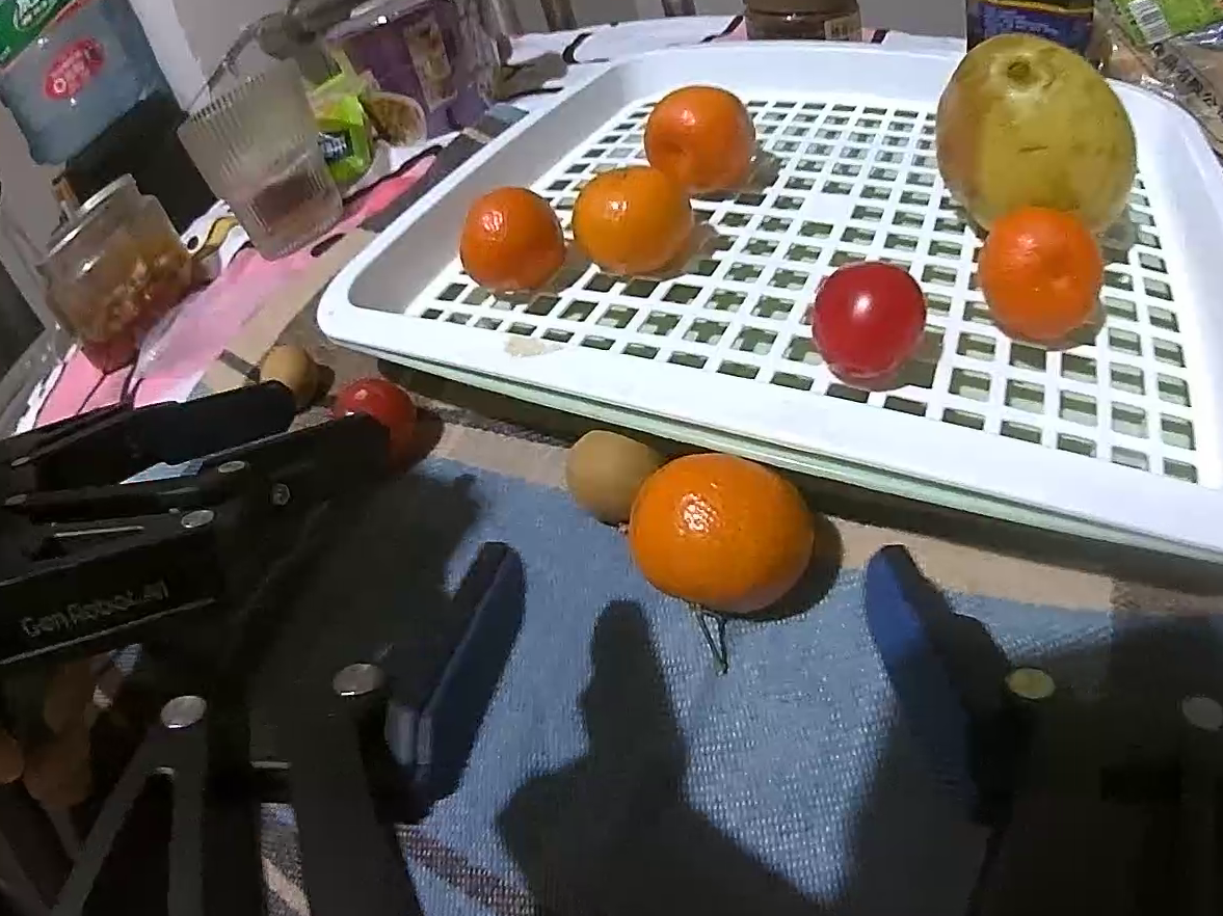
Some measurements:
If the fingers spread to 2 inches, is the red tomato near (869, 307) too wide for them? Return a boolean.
false
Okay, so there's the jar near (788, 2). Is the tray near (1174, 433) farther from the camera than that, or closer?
closer
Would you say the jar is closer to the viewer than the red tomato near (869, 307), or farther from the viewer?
farther
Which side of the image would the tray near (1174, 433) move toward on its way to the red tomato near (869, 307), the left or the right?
left
